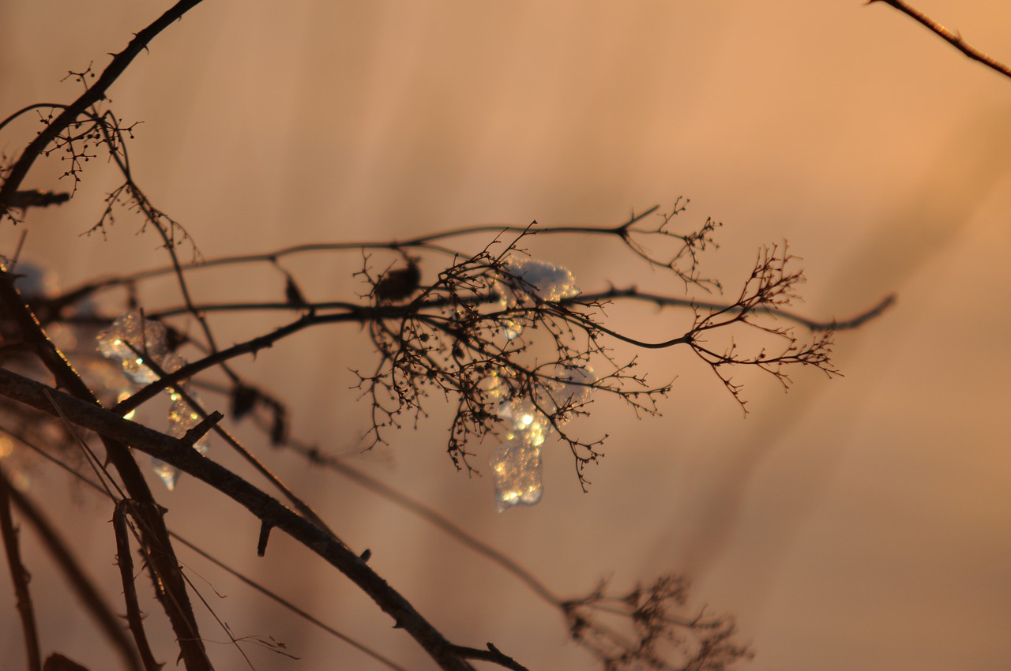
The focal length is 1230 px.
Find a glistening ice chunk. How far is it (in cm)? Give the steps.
Location: (531, 288)
Endpoints: (502, 309), (565, 268)
Size in the image = sqrt((565 - 502)^2 + (309 - 268)^2) = 75 px
Actual size ≈ 2.1 cm
Depth = focal length * actual size / size in the image = 1230 * 2.1 / 75 = 34.4 cm
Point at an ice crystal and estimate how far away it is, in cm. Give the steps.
Location: (141, 373)
Endpoints: (125, 314), (178, 478)
Size in the image = sqrt((178 - 125)^2 + (478 - 314)^2) = 172 px
Actual size ≈ 5.5 cm
Depth = focal length * actual size / size in the image = 1230 * 5.5 / 172 = 39.3 cm
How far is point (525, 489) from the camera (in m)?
0.362
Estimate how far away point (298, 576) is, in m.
0.435
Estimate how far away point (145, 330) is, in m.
0.392
